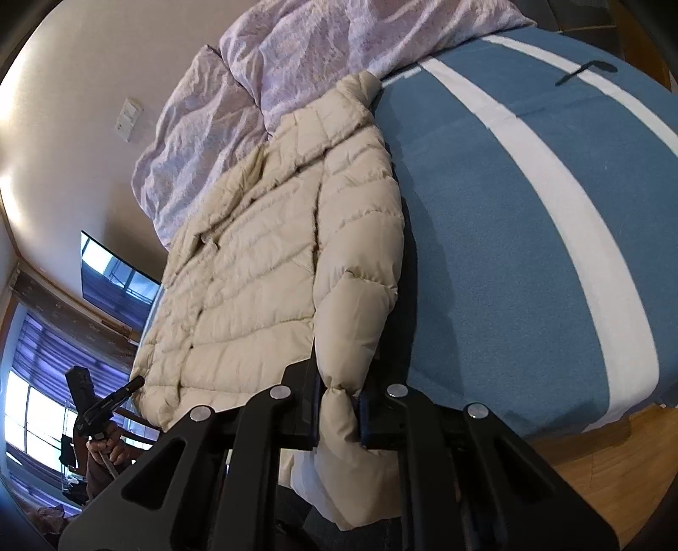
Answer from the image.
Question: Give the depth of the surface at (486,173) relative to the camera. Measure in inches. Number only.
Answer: 5.6

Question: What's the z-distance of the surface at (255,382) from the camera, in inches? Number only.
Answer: 6.1

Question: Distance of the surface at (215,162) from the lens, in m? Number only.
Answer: 0.599

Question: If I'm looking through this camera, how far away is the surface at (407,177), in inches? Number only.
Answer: 7.5

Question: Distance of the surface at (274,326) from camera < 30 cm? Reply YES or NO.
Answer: YES.

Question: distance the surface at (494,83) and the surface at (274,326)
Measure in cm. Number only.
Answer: 30.9

